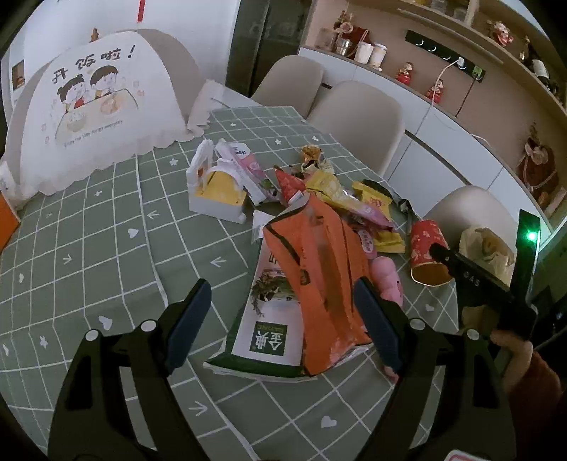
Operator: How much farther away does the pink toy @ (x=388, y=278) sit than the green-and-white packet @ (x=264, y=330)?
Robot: 0.055 m.
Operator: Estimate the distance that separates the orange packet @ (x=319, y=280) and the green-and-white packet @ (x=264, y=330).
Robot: 0.061 m.
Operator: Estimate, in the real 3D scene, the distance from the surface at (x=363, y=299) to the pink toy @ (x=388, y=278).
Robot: 0.138 m.
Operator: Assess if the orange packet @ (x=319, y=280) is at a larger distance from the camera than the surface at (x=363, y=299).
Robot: Yep.
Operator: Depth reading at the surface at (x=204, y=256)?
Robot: 0.215 m.
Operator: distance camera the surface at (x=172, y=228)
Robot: 0.226 m.
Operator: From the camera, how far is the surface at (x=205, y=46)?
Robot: 1.297 m.
